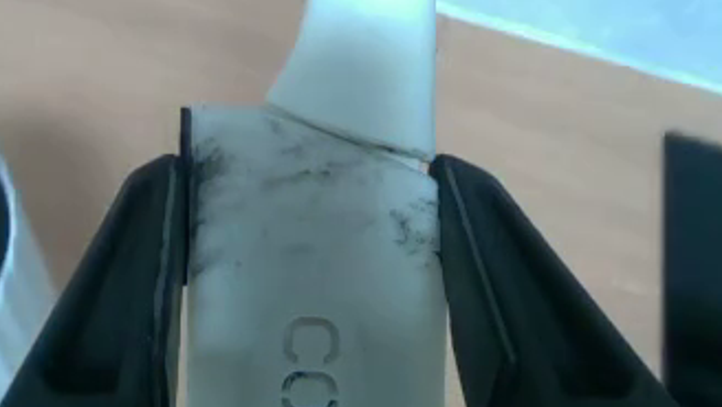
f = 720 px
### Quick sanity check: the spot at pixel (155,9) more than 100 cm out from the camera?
no

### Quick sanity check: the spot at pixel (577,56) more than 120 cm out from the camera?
no

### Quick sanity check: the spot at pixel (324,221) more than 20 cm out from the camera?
no

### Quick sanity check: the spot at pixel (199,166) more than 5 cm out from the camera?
yes

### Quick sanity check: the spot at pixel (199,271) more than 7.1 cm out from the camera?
yes

